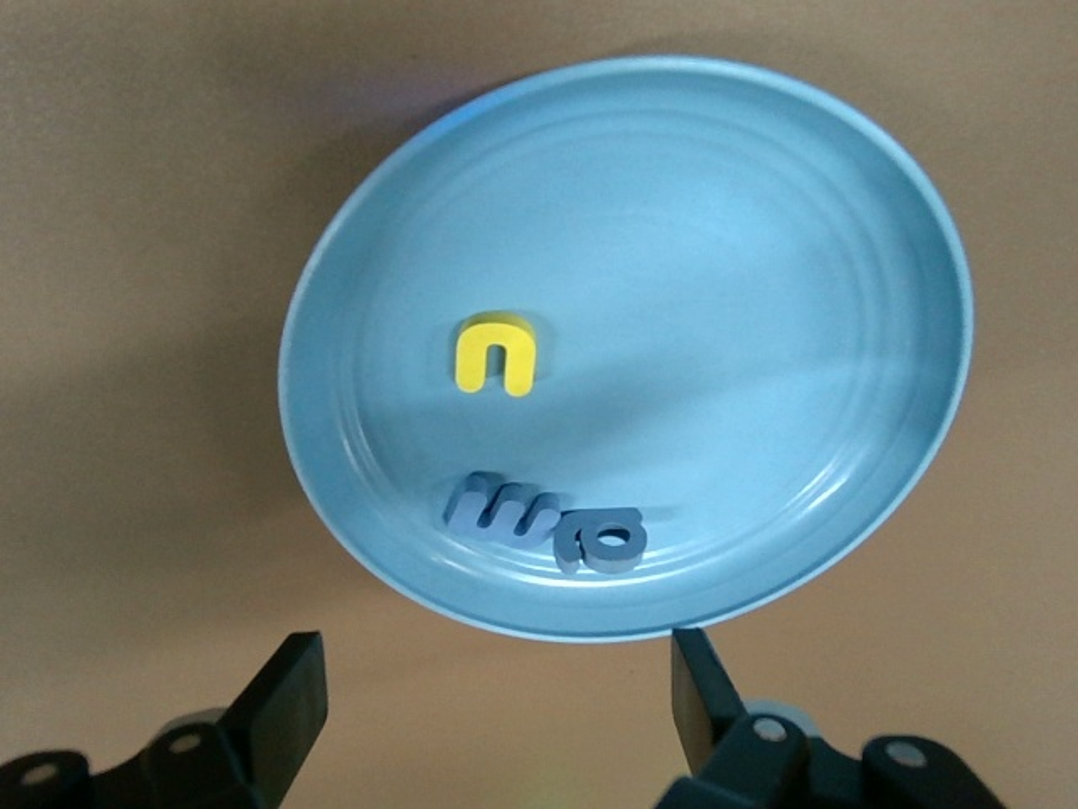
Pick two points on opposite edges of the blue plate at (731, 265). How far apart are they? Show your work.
Real size ≈ 18.8 cm
Opposite edges: (284, 425), (968, 270)
Size in the image = √((968 - 284)² + (425 - 270)²) = 701 px
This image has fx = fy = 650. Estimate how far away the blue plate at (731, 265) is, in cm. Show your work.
Distance from the camera = focal length · real size / size in the image = 650 · 18.8 / 701 = 17.4 cm
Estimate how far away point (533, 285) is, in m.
0.187
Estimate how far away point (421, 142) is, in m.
0.142
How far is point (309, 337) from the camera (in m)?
0.174
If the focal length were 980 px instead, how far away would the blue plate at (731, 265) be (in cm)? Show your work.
Distance from the camera = focal length · real size / size in the image = 980 · 18.8 / 701 = 26.3 cm
